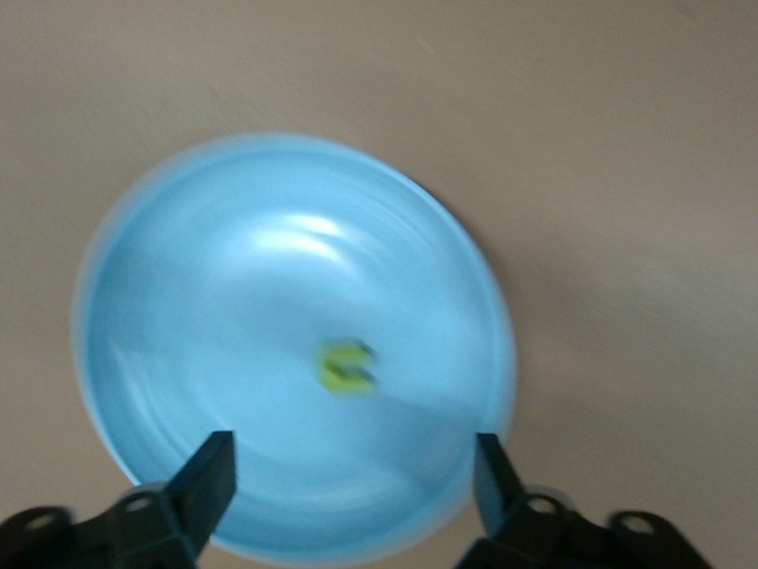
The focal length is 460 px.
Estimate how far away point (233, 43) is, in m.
0.21
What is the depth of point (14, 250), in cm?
23.3
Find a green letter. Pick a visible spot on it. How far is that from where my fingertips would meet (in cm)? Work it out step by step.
Where the fingertips would meet: at (353, 463), depth: about 16.4 cm
Green letter: at (345, 368), depth: about 22.1 cm
Ahead = object depth - fingertip depth = 22.1 - 16.4 = 5.7 cm
Right of the fingertips: about -0.8 cm
Down from the fingertips: about -2.5 cm
Total distance = sqrt(ahead^2 + right^2 + down^2) = sqrt(5.7^2 + (-0.8)^2 + (-2.5)^2) = 6.3 cm
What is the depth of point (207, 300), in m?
0.22
